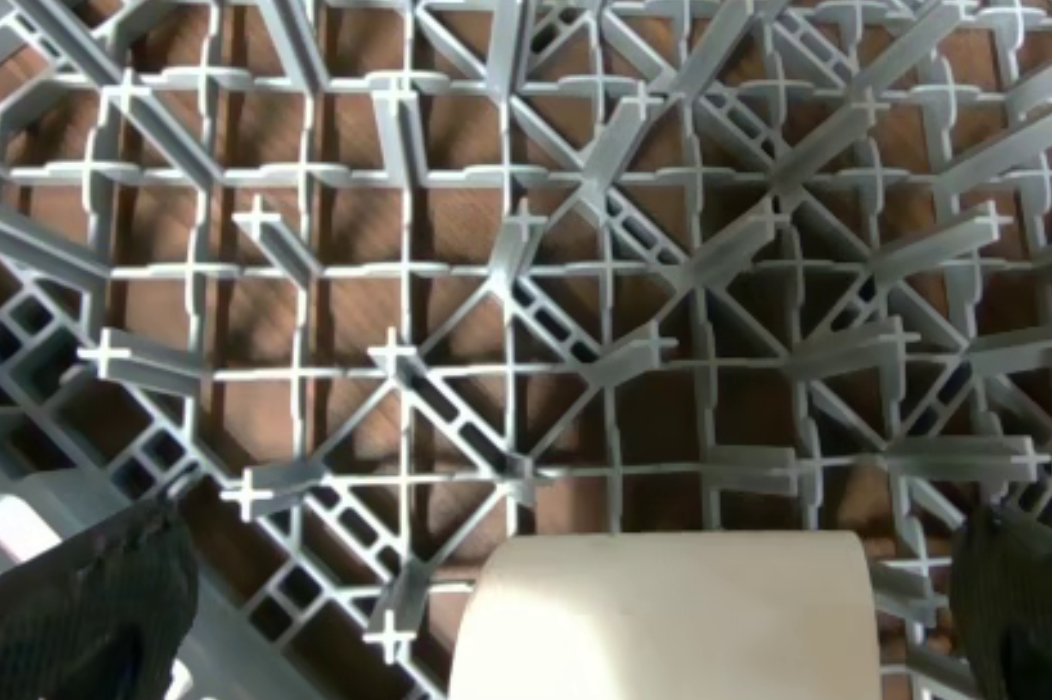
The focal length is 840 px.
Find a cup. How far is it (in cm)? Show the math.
Position in the image: (667, 621)
Opposite edges: (461, 624), (873, 624)
Span in pixels = 873 - 461 = 412 px
Real span: about 8.5 cm
Depth = focal length * real span / span in pixels = 840 * 8.5 / 412 = 17.3 cm
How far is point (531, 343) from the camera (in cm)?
32.1
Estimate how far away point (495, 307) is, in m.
0.321
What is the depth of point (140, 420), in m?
0.298
